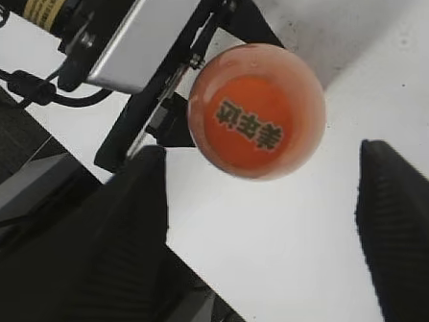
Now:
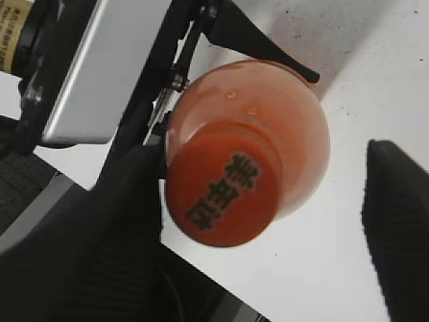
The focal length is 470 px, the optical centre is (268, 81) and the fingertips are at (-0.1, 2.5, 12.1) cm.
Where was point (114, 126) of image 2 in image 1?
[146, 80]
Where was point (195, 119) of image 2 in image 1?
[220, 81]
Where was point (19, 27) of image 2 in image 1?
out of view
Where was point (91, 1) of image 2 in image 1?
out of view
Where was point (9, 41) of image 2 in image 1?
[56, 0]
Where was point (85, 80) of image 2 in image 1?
[133, 35]
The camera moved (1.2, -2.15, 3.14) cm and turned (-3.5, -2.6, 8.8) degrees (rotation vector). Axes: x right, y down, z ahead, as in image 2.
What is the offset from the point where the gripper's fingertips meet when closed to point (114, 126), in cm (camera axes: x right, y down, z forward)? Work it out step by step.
Match in image 1: (146, 80)
Lens distortion: small
With the camera's turn undone = (146, 80) rotated by (3.5, 2.6, -8.8) degrees = (167, 68)
Parallax in y = 68 - 126 = -58 px
Pixels from centre = 68 - 81 = -13 px
Depth = (focal length × move down - pixels from centre × move ahead) / parallax = (470 × (-2.15) - (-13) × 3.14) / (-58) = (-1010.5 - (-40.82)) / (-58) = -969.68 / (-58) = 16.7 cm
Right of the camera = (x - centre x) × depth / focal length = (114 - 268) × 16.7 / 470 = -5.5 cm
Down from the camera = (y - centre y) × depth / focal length = (126 - 81) × 16.7 / 470 = 1.6 cm
Offset = (right, down, depth) - fingertips = (-5.5, 1.6, 16.7) - (-0.1, 2.5, 12.1) = (-5.4, -0.9, 4.6) cm
If I closed now, would that point be between the fingertips? no
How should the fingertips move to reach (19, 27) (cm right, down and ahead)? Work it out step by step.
Match in image 1: out of view, so can't triangulate
Estimated depth ≈ 20.5 cm
Right of the camera ≈ -10.7 cm
Down from the camera ≈ -2.3 cm
Offset = (right, down, depth) - fingertips = (-10.7, -2.3, 20.5) - (-0.1, 2.5, 12.1) = (-10.6, -4.8, 8.4) cm
If I closed now, would that point be between the fingertips? no
